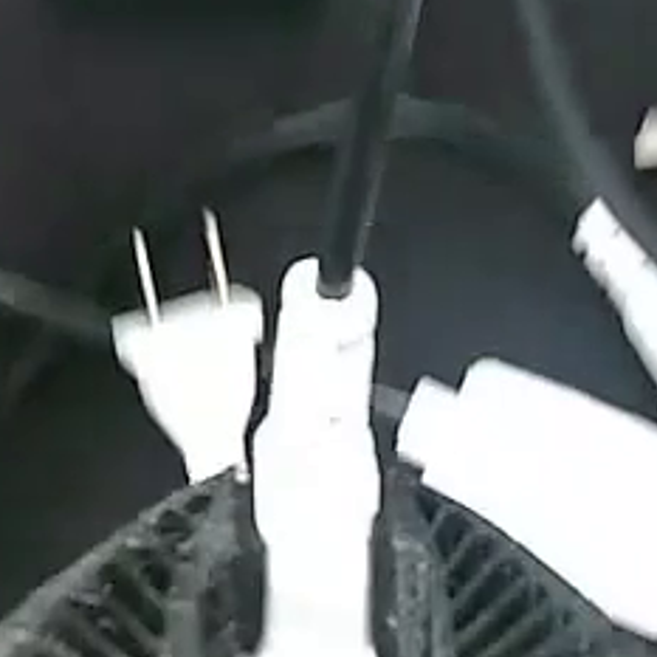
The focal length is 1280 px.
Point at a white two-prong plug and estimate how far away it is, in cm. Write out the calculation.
Pixel: (187, 348)
Opposite edges: (123, 360), (259, 338)
Apparent span = √((259 - 123)² + (360 - 338)²) = 138 px
Physical span ≈ 2.4 cm
Distance = focal length × physical span / apparent span = 1280 × 2.4 / 138 = 22.3 cm
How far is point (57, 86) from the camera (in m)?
0.227
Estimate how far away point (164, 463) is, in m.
0.232
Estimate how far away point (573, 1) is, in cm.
22.8
